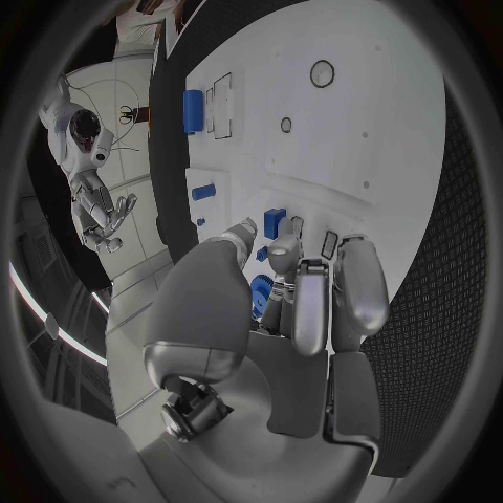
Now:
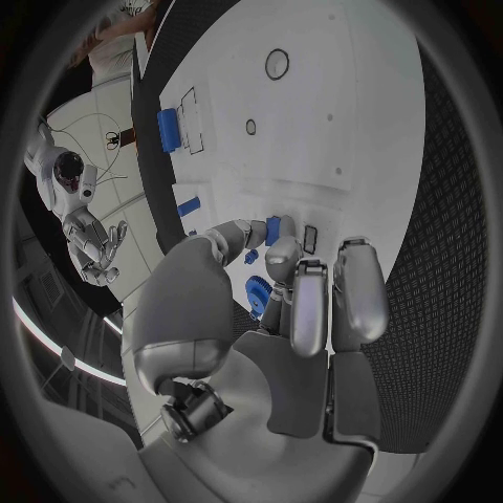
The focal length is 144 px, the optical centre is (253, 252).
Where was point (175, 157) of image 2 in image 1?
[194, 141]
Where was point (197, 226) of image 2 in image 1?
[207, 215]
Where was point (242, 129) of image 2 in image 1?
[276, 125]
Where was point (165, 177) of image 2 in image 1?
[177, 160]
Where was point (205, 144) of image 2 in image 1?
[234, 131]
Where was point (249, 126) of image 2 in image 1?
[285, 124]
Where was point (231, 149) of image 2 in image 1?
[260, 142]
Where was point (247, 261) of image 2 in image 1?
[259, 258]
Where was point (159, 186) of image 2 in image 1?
[166, 170]
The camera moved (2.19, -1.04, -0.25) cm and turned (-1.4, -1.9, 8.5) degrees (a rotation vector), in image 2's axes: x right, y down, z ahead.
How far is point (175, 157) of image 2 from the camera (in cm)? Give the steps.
In image 1: (194, 141)
Lens distortion: too large to triangulate
Estimated depth ≈ 24.5 cm
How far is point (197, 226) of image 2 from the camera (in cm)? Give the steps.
In image 1: (207, 215)
Lens distortion: too large to triangulate
Estimated depth ≈ 26.7 cm
